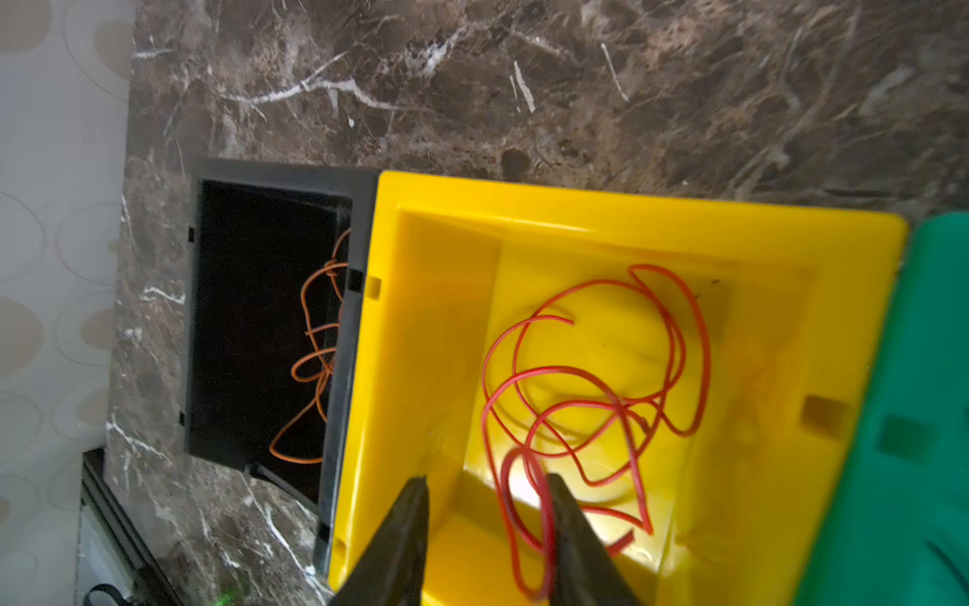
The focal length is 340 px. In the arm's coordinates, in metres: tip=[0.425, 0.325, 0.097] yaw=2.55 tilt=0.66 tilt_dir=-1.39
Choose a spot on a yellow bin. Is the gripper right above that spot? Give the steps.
Yellow bin: pixel (630, 202)
Where the gripper would land: (556, 412)
Gap right in the picture ≈ 0.038 m
Gap up in the picture ≈ 0.070 m
Picture right, in the arm's axes = (cos(yaw), sin(yaw)) = (cos(2.55), sin(2.55)) = (-0.830, 0.558)
Picture up, in the arm's axes = (-sin(yaw), cos(yaw)) = (-0.558, -0.830)
Move = gap right · picture right + gap up · picture up = 0.038 · (-0.830, 0.558) + 0.070 · (-0.558, -0.830) = (-0.071, -0.037) m
Target = tip + move = (0.425, 0.325) + (-0.071, -0.037) = (0.354, 0.288) m
Distance to move = √((-0.071)² + (-0.037)²) = 0.080 m
Lined up (within 0.02 m)? 0.080 ≥ 0.02, so no
